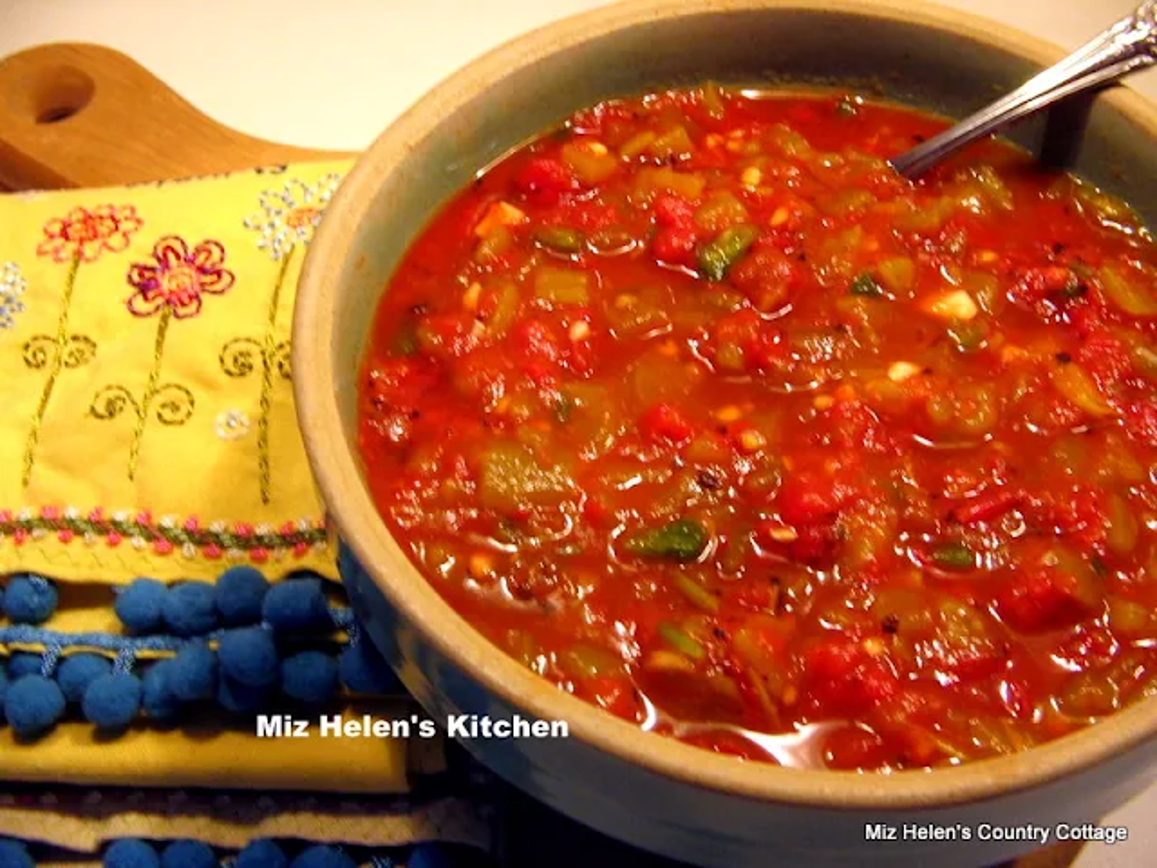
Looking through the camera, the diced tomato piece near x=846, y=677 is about 29.8 cm away.
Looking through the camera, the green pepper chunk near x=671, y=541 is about 31.3 cm away.
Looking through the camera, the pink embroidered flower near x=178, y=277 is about 39.7 cm away.
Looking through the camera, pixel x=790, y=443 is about 32.7 cm away.
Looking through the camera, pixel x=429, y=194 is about 36.0 cm away.
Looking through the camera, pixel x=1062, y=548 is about 31.3 cm away.
